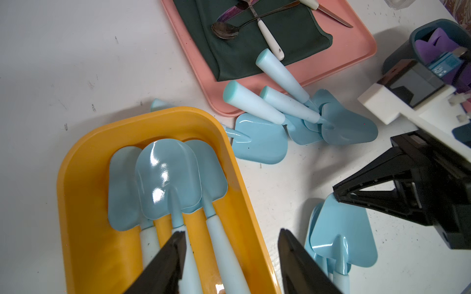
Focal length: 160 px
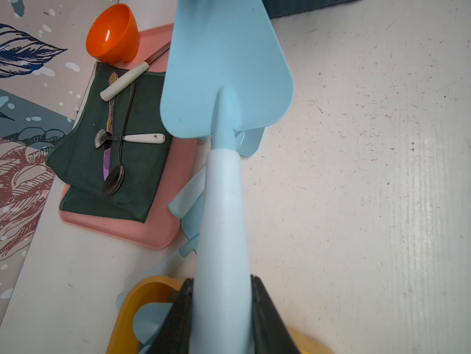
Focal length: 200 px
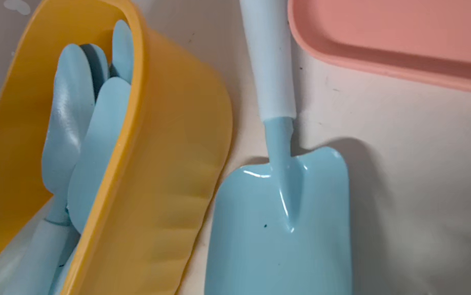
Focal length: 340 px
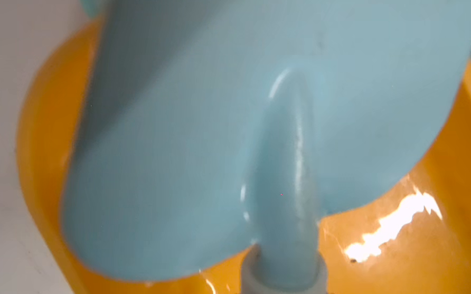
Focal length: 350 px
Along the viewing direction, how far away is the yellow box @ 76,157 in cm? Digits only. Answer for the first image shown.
16.0
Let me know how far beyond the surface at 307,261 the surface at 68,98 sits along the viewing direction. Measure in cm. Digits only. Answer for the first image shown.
16.5
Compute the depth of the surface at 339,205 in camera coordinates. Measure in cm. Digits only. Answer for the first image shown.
22.2
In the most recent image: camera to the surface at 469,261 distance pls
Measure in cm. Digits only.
18.8
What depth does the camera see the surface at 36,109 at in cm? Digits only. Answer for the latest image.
13.6
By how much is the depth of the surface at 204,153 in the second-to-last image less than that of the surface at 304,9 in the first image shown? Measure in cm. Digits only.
18.2
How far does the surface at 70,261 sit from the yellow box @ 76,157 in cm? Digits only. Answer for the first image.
8.3
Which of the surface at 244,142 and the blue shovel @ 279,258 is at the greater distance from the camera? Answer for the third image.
surface at 244,142
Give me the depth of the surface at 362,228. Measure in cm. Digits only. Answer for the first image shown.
21.5
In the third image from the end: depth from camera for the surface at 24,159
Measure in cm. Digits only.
38.8
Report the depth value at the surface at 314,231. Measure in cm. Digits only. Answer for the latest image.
6.7
